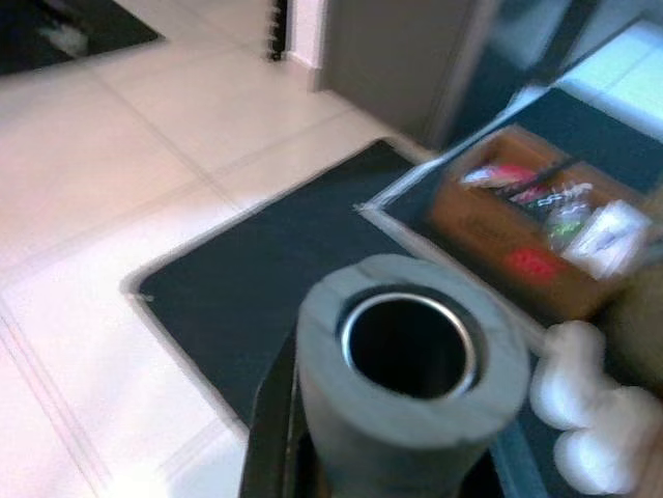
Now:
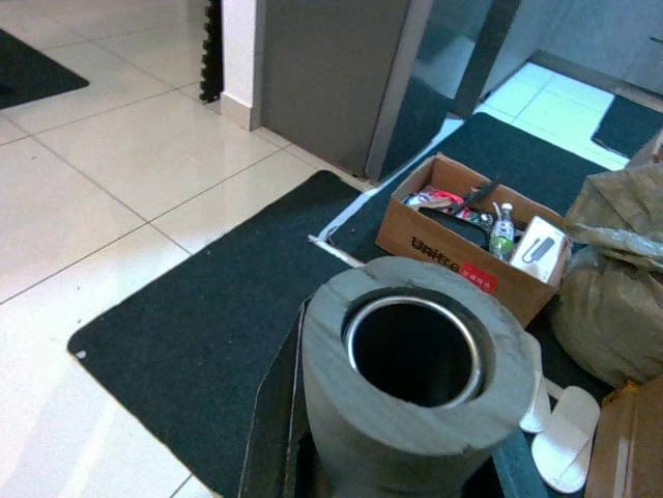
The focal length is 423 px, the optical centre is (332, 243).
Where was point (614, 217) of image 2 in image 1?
out of view
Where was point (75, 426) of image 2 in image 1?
[134, 361]
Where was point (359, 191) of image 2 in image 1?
[420, 161]
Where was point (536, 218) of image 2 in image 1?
[612, 203]
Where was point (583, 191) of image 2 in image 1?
out of view
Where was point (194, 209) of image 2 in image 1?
[253, 167]
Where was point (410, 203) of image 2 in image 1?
[472, 178]
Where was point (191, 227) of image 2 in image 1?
[249, 186]
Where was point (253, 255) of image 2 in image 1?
[306, 218]
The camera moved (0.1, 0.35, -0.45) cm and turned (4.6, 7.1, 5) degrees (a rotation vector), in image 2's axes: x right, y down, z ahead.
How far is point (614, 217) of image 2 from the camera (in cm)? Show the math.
Same point in image 1: out of view, so can't triangulate
Depth ≈ 92.1 cm
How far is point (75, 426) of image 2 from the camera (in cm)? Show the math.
Same point in image 1: (134, 361)
Lens distortion: small
Corrected for the turn = (134, 361) rotated by (-4.6, -7.1, -5) degrees = (73, 429)
Disparity in y = 429 − 426 = 3 px, too small to triangulate
Depth ≈ 74.1 cm
